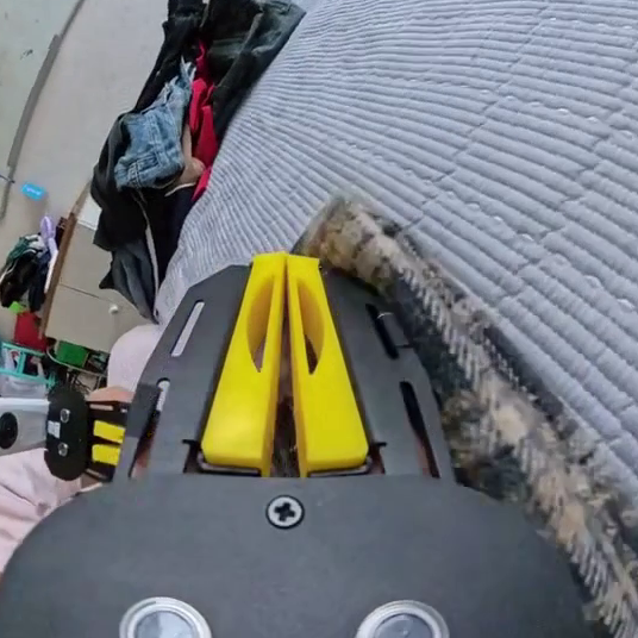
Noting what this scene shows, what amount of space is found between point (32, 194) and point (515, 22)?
5.220 feet

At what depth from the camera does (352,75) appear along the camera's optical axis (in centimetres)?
24.6

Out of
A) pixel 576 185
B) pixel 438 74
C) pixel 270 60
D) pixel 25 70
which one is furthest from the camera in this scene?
pixel 25 70

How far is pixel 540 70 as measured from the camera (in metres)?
0.12

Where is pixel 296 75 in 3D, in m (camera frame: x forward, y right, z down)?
(0.333, -0.023, -0.294)

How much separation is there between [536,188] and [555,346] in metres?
0.07

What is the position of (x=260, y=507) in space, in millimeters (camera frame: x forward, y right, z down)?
(50, -9, 31)

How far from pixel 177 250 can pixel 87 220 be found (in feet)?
2.35

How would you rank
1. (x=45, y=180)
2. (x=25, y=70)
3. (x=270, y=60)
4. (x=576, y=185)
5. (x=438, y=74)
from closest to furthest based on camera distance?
(x=576, y=185), (x=438, y=74), (x=270, y=60), (x=25, y=70), (x=45, y=180)

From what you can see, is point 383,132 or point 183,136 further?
point 183,136

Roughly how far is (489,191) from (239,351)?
0.14m

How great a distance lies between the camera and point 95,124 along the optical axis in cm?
96.6

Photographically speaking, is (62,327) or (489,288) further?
(62,327)

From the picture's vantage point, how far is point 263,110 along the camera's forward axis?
0.38m

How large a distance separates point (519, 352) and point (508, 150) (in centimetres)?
9.6

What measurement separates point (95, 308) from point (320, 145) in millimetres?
1184

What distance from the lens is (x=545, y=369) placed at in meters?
0.11

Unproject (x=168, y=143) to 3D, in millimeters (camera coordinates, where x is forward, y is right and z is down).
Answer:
(411, -223, -253)

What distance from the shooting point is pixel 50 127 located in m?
0.88

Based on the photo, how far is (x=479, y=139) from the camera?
0.15m

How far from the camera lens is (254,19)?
394 millimetres

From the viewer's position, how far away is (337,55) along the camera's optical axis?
0.900 feet

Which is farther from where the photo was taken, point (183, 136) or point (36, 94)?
point (36, 94)
